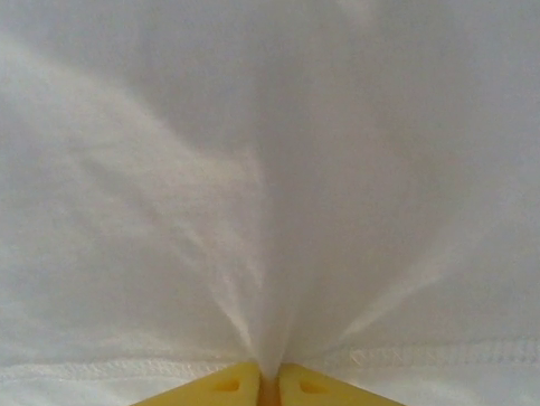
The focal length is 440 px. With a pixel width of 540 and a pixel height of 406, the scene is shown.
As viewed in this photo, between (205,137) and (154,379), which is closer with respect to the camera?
(205,137)

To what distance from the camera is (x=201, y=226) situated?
0.295ft

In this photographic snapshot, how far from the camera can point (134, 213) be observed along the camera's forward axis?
0.09m

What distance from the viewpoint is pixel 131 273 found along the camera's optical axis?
0.316ft

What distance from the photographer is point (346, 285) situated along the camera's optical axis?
94 mm

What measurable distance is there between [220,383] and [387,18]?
6.9cm

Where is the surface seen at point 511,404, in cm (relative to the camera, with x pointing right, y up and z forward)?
(6.0, -5.0, 10.6)

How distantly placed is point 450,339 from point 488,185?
3.8cm

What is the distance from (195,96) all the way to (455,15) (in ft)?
0.15

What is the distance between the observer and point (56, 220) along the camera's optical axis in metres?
0.09

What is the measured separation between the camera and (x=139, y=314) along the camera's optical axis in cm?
10.1

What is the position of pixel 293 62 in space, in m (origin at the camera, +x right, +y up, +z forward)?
(0.004, 0.024, 0.075)

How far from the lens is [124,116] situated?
0.266 feet

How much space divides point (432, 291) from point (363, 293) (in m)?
0.01

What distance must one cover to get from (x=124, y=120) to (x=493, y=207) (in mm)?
71

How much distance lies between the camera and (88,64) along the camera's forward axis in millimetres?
77

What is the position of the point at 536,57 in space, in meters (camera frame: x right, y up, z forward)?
(0.043, 0.023, 0.072)

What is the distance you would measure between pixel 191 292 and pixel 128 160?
0.03 metres

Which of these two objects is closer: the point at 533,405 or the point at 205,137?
the point at 205,137

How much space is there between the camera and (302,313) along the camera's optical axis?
3.75 inches

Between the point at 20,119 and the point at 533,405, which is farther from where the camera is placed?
the point at 533,405
